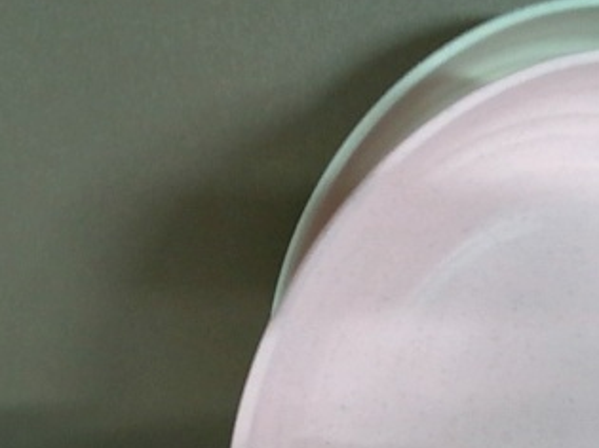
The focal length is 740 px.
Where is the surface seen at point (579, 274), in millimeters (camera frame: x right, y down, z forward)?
(76, 14, 201)

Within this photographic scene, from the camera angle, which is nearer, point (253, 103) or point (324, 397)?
point (324, 397)

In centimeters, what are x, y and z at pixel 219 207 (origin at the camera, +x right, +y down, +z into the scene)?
(-2.2, -0.4, 20.4)

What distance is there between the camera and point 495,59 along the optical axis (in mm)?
209

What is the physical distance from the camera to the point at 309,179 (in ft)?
0.69

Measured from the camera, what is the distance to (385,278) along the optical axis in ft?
0.60

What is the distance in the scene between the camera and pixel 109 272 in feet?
0.65

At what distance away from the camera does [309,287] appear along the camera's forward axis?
0.17 meters

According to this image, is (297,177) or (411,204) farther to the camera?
(297,177)

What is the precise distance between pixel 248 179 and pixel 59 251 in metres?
0.05

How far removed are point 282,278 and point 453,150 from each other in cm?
5.9

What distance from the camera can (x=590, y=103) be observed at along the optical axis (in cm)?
17.8

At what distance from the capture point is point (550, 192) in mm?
192

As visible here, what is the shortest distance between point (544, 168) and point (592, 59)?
0.103 feet

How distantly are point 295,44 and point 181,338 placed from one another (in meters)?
0.09

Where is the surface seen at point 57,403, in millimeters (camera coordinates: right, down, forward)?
(-67, 50, 200)

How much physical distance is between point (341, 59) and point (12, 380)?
0.13 m

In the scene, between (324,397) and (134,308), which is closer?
(324,397)

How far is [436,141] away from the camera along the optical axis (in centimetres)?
17.3

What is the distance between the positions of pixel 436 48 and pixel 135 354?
0.400 feet

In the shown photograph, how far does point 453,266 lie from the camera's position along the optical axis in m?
0.19
